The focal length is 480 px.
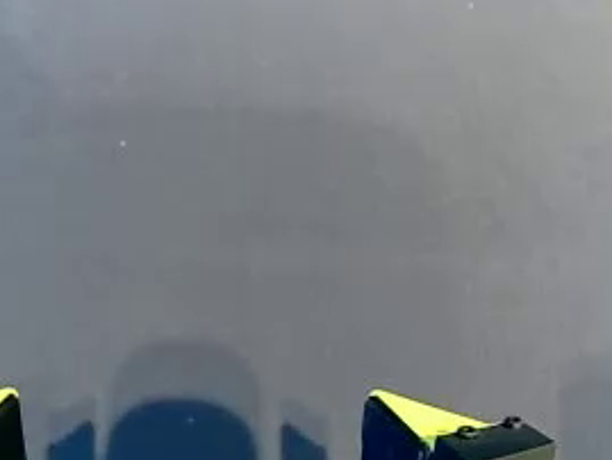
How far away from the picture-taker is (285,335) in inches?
8.72

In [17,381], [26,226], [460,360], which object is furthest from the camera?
[460,360]

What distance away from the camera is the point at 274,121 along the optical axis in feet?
0.847

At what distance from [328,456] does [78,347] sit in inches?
5.03

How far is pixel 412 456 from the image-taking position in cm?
8.6

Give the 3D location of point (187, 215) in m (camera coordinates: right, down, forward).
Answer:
(-0.058, -0.007, 0.230)

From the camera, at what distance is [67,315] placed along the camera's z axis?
0.658ft

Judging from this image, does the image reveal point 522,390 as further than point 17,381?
Yes

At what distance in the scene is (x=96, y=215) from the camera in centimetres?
22.0

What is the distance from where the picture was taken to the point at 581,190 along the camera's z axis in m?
0.296

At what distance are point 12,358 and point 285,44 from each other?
9.23 inches

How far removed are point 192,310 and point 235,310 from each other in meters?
0.020

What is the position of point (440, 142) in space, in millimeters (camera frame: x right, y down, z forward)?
(83, -51, 279)

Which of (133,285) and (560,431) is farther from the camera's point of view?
(560,431)

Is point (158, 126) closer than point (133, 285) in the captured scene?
No

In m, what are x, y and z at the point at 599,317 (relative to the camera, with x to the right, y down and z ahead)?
(0.195, 0.055, 0.267)

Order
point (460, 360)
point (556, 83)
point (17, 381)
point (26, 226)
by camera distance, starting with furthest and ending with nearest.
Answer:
1. point (556, 83)
2. point (460, 360)
3. point (26, 226)
4. point (17, 381)

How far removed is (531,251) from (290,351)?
0.522ft

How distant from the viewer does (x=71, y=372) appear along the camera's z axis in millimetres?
193

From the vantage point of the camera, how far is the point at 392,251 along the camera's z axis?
0.813 ft

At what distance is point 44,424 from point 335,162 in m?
0.198

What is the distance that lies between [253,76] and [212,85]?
0.082ft

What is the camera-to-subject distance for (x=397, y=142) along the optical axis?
0.890 feet
